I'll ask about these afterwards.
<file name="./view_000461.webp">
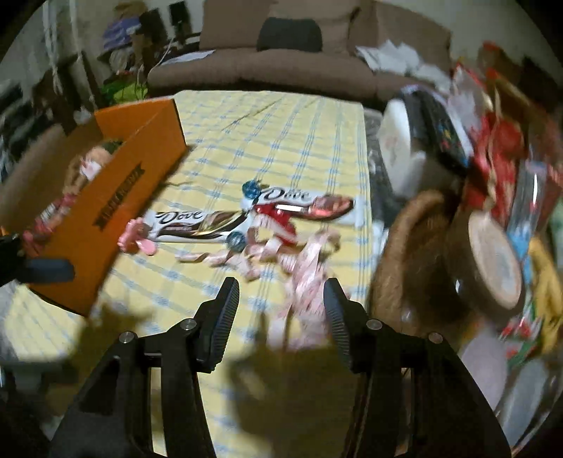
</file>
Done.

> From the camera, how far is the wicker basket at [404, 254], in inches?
5.7 in.
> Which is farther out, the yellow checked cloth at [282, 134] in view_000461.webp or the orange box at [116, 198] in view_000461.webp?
The yellow checked cloth.
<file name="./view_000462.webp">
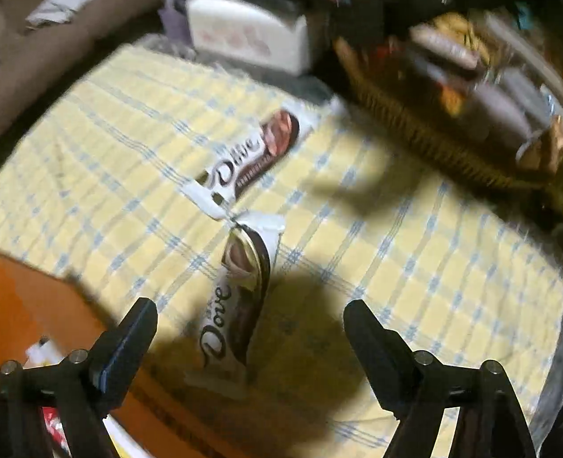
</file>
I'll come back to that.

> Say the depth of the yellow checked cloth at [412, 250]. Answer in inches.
8.9 in.
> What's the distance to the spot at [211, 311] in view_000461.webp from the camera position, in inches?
3.4 in.
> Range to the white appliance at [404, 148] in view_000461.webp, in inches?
8.9 in.
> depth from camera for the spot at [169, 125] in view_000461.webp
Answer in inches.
10.0 in.
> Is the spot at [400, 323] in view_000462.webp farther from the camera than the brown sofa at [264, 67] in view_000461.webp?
No.
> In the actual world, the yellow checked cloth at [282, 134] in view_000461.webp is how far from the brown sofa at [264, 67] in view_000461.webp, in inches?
28.5 in.
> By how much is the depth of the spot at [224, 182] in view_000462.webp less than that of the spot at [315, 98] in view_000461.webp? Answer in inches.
8.4 in.
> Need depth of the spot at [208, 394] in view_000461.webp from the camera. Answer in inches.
5.5 in.
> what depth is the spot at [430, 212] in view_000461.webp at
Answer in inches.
7.6 in.
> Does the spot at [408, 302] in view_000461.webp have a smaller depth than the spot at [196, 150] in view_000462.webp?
Yes.
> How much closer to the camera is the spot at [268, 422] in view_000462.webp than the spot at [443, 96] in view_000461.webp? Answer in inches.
20.6 in.
